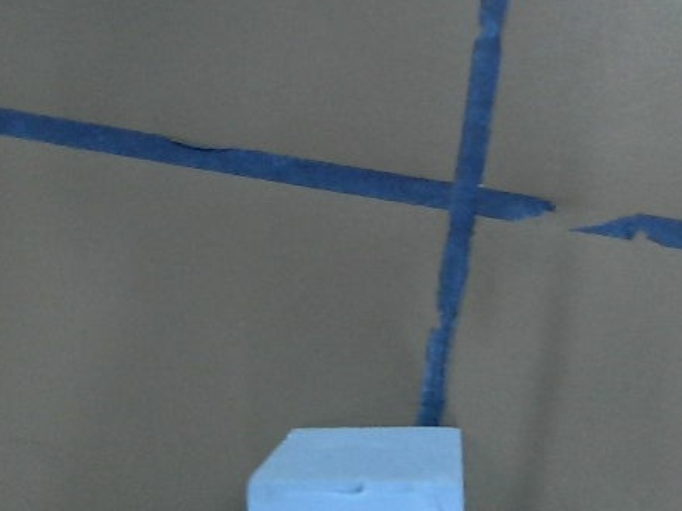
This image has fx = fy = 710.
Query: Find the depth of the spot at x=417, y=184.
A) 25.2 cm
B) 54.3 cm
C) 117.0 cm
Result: A) 25.2 cm
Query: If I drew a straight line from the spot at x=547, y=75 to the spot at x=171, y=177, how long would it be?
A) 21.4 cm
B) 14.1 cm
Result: B) 14.1 cm
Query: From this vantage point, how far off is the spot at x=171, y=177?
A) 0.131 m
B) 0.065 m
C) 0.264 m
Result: C) 0.264 m
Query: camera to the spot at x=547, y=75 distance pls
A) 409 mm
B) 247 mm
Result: B) 247 mm
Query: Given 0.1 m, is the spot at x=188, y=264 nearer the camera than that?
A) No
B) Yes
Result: A) No
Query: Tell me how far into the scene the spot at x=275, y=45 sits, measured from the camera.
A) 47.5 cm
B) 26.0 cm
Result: B) 26.0 cm
